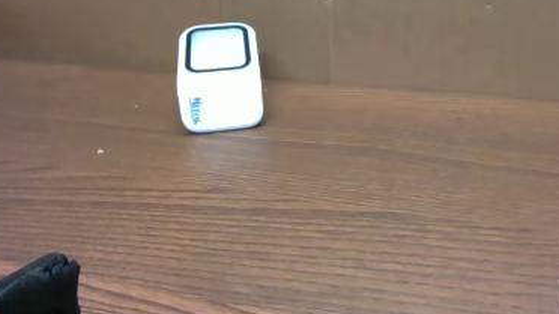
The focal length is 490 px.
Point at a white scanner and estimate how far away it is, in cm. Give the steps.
Location: (223, 80)
Opposite edges: (175, 81), (261, 73)
Apparent span = √((261 − 175)² + (81 − 73)²) = 86 px
True span ≈ 9.1 cm
Depth = focal length × true span ÷ apparent span = 490 × 9.1 ÷ 86 = 51.8 cm
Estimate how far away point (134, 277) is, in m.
0.346
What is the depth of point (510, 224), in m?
0.391
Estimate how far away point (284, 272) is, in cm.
34.8
